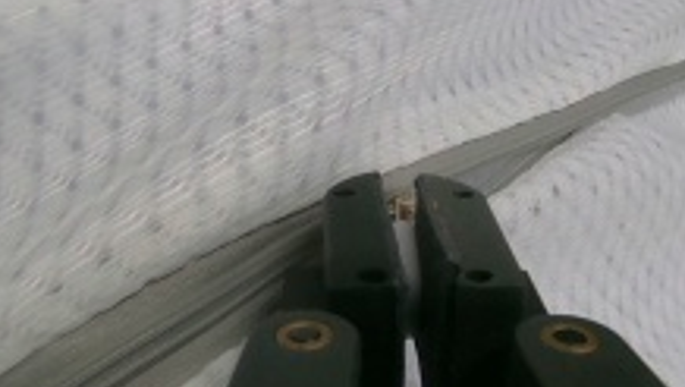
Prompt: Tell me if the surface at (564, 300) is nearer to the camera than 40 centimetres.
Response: yep

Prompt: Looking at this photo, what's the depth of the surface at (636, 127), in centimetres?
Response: 20.6

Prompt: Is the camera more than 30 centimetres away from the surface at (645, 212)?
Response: nope

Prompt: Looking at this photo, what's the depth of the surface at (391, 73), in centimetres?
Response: 16.8

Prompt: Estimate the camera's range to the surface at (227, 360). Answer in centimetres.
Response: 10.9

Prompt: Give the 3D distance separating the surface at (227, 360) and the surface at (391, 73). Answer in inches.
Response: 3.4

